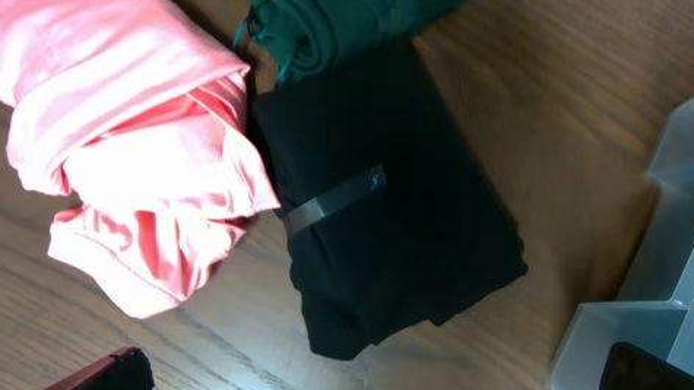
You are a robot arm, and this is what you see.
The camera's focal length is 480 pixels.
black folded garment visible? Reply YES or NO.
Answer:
YES
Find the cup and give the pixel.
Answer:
No cup in view, so I can't say.
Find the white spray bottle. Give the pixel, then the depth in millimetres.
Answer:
I don't see any white spray bottle in this image.
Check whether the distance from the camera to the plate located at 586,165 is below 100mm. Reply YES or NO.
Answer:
I can't answer that: there isn't a plate in the photo.
